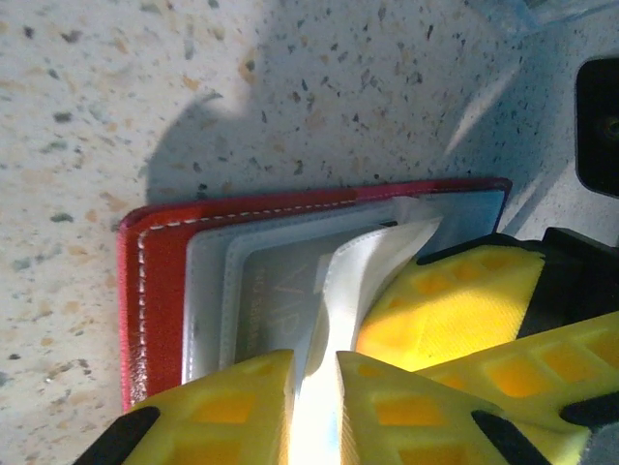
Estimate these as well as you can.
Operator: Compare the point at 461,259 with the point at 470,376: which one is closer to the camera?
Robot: the point at 470,376
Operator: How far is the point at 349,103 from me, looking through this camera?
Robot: 9.1 cm
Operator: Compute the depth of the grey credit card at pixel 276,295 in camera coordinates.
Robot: 8.8 cm
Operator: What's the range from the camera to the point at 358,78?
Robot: 9.0 cm
